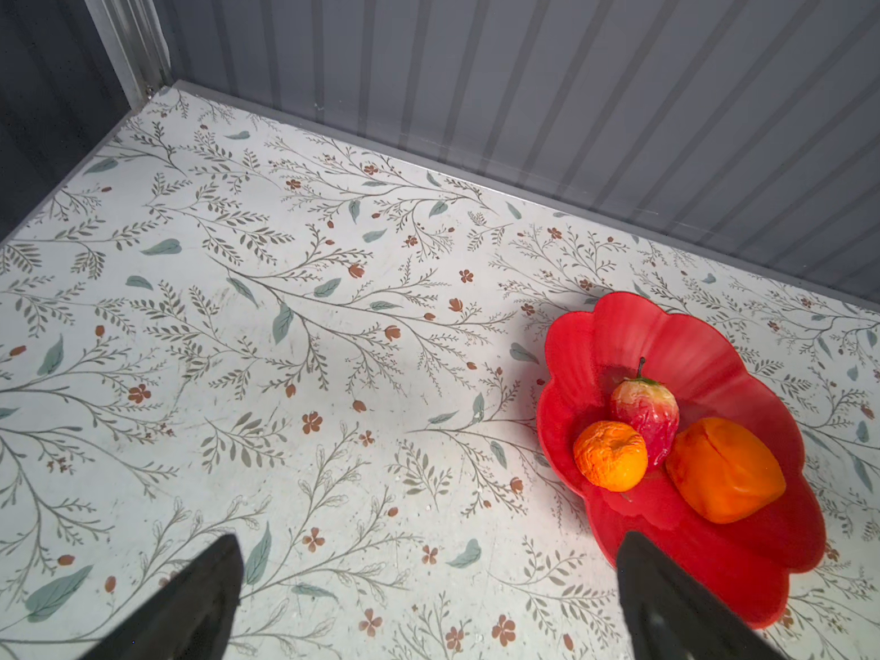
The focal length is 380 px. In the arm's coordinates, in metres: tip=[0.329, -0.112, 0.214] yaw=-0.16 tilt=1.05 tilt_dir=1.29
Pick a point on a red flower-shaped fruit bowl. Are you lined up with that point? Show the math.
Red flower-shaped fruit bowl: pixel (741, 556)
Spot straight below the gripper: (364, 581)
Gap right in the image: about 0.291 m
Gap up in the image: about 0.013 m
Image right, in the arm's axes = (cos(yaw), sin(yaw)) = (cos(-0.16), sin(-0.16)) = (0.987, -0.159)
Image up, in the arm's axes = (-sin(yaw), cos(yaw)) = (0.159, 0.987)
Move = gap right * image right + gap up * image up = 0.291 * (0.987, -0.159) + 0.013 * (0.159, 0.987) = (0.289, -0.033) m
Target = tip + move = (0.329, -0.112) + (0.289, -0.033) = (0.618, -0.145) m
Length of the move = sqrt(0.289^2 + (-0.033)^2) = 0.291 m
Lined up (within 0.02 m)? 0.291 >= 0.02, so no
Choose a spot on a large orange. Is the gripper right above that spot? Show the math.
Large orange: pixel (610, 446)
Spot straight below the gripper: (364, 581)
Gap right in the image: about 0.182 m
Gap up in the image: about 0.083 m
Image right, in the arm's axes = (cos(yaw), sin(yaw)) = (cos(-0.16), sin(-0.16)) = (0.987, -0.159)
Image up, in the arm's axes = (-sin(yaw), cos(yaw)) = (0.159, 0.987)
Move = gap right * image right + gap up * image up = 0.182 * (0.987, -0.159) + 0.083 * (0.159, 0.987) = (0.193, 0.053) m
Target = tip + move = (0.329, -0.112) + (0.193, 0.053) = (0.522, -0.059) m
Length of the move = sqrt(0.193^2 + 0.053^2) = 0.200 m
Lined up (within 0.02 m)? 0.200 >= 0.02, so no
